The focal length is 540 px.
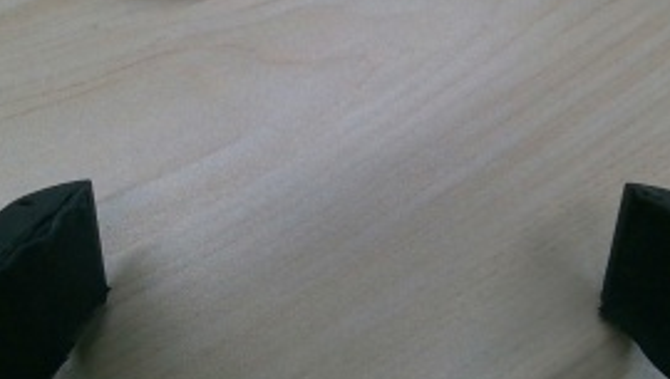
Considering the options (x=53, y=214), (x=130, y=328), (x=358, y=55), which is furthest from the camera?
(x=358, y=55)

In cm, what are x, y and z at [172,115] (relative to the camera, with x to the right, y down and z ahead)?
(-3.5, -1.6, 11.4)

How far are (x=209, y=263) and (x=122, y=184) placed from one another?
0.03 meters

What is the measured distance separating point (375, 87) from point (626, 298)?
0.208 feet

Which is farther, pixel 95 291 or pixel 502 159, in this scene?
pixel 502 159

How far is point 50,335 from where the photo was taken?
2.78 inches

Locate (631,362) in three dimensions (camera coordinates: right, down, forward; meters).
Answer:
(0.052, 0.030, 0.097)

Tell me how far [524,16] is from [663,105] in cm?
3.7

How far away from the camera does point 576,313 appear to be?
0.10m

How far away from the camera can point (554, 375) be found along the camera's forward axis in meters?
0.10

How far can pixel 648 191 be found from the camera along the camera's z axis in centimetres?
8.1

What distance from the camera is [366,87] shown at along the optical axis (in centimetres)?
12.0

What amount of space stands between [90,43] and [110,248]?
0.171 feet

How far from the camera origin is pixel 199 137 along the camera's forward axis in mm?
112

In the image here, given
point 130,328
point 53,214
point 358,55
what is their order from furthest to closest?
point 358,55 > point 130,328 > point 53,214

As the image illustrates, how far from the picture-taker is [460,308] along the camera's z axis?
0.10 m

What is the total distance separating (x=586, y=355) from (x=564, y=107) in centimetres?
5.3

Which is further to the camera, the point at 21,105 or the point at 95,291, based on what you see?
the point at 21,105

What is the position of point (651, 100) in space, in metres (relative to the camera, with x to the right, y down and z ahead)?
(0.070, -0.020, 0.122)

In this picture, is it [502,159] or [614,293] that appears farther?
[502,159]

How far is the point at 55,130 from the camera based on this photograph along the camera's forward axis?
0.366ft

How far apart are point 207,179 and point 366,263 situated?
0.118 ft

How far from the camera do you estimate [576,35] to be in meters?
0.13
